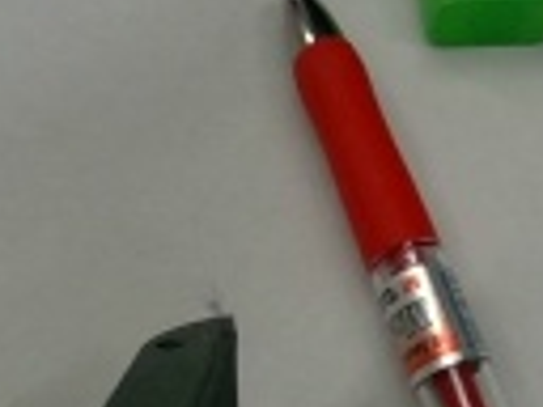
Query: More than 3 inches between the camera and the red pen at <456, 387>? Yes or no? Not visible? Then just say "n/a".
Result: yes
